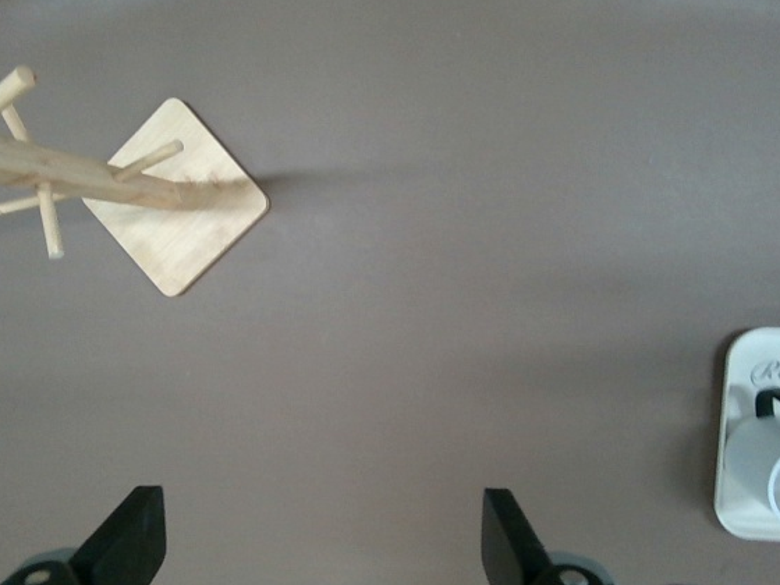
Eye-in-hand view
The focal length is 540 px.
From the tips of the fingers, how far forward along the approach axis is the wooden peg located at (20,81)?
about 11.5 cm
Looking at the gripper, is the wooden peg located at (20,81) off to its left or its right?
left
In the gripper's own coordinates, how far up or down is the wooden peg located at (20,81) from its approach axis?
up by 16.8 cm
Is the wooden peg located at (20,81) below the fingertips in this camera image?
no
